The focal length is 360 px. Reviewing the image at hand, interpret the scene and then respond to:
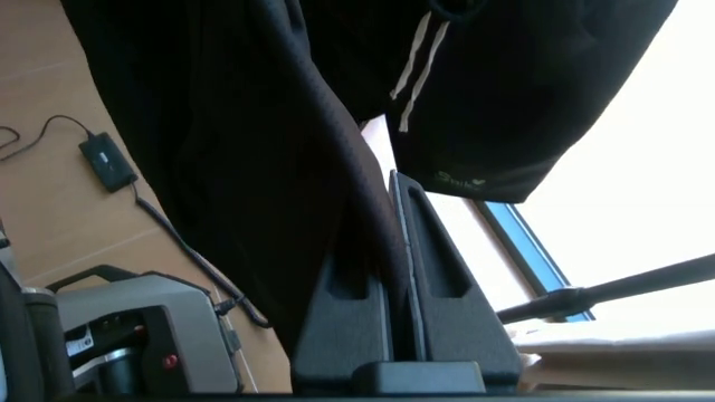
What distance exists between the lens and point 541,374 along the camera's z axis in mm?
1113

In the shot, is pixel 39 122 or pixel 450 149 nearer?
pixel 450 149

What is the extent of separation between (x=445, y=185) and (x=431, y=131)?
13.9cm

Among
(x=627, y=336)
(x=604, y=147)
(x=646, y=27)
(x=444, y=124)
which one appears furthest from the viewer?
(x=604, y=147)

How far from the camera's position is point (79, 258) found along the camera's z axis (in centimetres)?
115.4

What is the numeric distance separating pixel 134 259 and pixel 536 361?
134.7 centimetres

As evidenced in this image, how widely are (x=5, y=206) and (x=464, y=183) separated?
1488 millimetres

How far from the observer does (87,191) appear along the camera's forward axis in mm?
1255

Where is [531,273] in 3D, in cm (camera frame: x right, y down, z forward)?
(63.0, 25.9, 128.9)

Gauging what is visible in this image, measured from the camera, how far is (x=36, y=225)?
1181 mm

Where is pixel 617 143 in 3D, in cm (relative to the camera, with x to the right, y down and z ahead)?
(80.0, -17.7, 109.1)

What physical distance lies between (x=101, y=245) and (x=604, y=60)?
1408 millimetres

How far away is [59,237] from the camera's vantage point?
3.853ft

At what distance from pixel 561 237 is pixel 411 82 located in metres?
1.158

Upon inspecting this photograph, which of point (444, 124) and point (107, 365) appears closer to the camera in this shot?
point (444, 124)

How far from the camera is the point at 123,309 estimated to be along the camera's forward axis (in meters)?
0.870

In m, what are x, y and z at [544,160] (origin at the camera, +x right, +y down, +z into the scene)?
(0.272, -0.059, 0.517)

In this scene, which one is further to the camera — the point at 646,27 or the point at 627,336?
the point at 627,336

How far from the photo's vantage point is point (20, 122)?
132.5 cm

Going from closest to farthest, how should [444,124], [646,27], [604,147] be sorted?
[646,27], [444,124], [604,147]

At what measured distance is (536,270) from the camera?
50.67 inches

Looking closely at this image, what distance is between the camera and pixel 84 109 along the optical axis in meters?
1.383

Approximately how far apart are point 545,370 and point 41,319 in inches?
48.63
